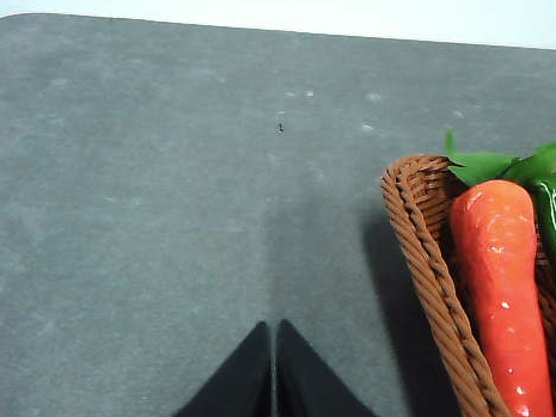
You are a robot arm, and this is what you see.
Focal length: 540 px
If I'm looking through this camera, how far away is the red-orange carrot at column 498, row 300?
About 9.7 inches
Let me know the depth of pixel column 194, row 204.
About 14.8 inches
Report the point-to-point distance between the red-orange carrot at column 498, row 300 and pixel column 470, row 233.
About 1.5 inches
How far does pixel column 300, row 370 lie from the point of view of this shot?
About 3.9 inches
